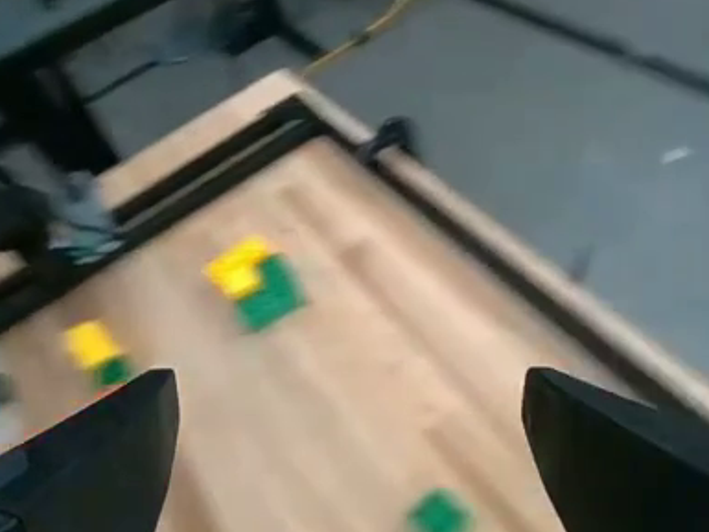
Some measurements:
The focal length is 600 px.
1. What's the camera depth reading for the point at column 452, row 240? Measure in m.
Roughly 0.61 metres
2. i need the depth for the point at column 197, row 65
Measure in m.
Roughly 2.69 metres
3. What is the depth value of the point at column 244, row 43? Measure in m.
Roughly 2.71 metres
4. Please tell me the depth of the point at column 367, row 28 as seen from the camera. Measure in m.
Roughly 2.56 metres
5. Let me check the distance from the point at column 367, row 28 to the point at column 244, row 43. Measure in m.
Roughly 0.58 metres
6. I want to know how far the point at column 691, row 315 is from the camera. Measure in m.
Roughly 1.44 metres
